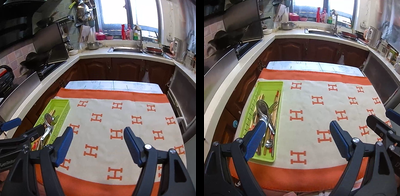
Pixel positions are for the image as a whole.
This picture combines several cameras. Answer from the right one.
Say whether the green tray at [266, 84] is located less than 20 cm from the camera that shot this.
no
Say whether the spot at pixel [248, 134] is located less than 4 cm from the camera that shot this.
no
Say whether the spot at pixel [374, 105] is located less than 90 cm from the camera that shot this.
yes
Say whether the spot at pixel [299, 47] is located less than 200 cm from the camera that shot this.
yes
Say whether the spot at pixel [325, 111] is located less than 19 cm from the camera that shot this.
no
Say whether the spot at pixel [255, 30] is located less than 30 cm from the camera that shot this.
no
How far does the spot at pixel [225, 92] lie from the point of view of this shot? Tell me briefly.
Roughly 26.1 cm.
